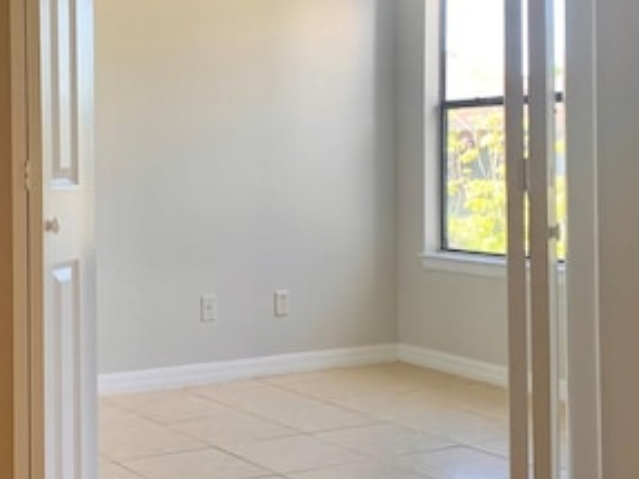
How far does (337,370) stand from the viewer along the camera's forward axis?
220 inches

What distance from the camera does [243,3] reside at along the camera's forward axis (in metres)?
5.26

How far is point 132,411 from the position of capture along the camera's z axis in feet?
15.3

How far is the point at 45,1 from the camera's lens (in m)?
2.33

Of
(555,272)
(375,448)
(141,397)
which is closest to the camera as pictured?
(555,272)

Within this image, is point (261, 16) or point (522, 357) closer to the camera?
point (522, 357)

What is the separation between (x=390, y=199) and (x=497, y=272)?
0.81 meters

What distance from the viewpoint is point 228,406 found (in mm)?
4768

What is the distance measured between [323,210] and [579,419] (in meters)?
3.28

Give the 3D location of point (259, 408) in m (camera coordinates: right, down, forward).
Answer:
(-0.27, 0.73, 4.74)

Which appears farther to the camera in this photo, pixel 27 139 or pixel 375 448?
pixel 375 448

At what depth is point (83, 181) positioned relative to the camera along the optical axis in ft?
8.51

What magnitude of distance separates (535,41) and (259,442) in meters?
2.42

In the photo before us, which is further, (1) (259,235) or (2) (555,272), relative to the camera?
(1) (259,235)

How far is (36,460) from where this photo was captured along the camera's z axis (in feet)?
7.92

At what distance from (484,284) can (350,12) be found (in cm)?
154

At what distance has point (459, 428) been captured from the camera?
4.48m

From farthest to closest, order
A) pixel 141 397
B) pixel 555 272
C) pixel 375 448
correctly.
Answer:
pixel 141 397, pixel 375 448, pixel 555 272

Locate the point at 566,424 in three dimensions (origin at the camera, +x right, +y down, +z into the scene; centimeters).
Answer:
(52, 39, 242)

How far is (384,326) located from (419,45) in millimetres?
1487

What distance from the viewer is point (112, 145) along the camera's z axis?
491 cm

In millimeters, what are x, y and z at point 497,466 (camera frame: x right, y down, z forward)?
(614, 791, 3965)

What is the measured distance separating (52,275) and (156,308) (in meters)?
2.66
